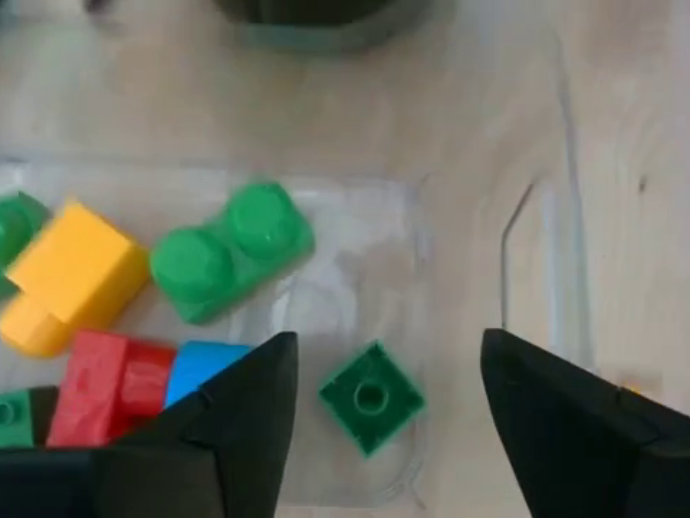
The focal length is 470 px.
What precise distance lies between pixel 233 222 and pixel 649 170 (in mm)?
204

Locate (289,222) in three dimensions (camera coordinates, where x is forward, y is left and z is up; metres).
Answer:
(0.180, 0.021, 0.014)

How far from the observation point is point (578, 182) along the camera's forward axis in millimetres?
229

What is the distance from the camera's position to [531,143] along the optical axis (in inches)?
9.15

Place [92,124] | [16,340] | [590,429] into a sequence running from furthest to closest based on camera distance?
[92,124] → [16,340] → [590,429]

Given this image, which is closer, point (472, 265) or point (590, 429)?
point (590, 429)

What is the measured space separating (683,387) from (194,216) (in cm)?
23.7

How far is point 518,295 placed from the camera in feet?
0.70

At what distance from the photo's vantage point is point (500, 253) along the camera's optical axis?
219 mm

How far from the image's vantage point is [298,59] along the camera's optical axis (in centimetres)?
23.7

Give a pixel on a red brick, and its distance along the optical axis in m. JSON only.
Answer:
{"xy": [104, 389], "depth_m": 0.161}

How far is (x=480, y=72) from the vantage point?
240 millimetres

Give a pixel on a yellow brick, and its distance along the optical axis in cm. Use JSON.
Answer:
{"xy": [69, 276], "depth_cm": 17.0}

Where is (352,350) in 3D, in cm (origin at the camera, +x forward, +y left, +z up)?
(20.7, -0.3, -4.0)

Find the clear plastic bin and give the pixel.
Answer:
(492, 246)

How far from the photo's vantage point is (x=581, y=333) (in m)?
0.21

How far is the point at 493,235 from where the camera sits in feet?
0.72

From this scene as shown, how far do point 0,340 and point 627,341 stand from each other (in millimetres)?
281

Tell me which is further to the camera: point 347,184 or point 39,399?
point 347,184

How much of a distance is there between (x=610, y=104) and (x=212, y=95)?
0.20 m
